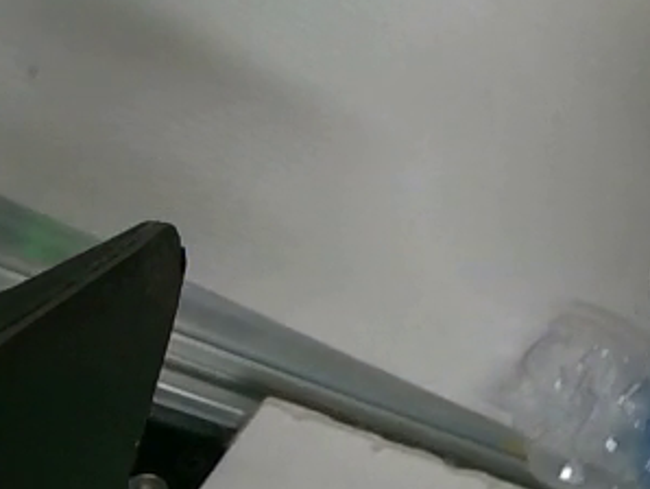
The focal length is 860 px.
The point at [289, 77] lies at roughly 29.9 cm from the camera.
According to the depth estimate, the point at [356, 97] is 30.6 cm from the camera.
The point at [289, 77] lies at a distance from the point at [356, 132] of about 3.3 cm.
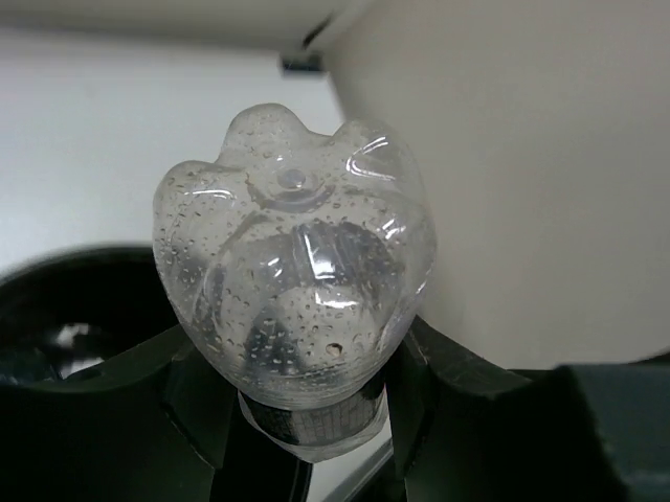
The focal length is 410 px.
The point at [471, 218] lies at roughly 74.4 cm from the camera.
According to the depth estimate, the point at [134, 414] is 6.3 cm from the camera.
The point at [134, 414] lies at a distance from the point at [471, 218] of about 74.6 cm.
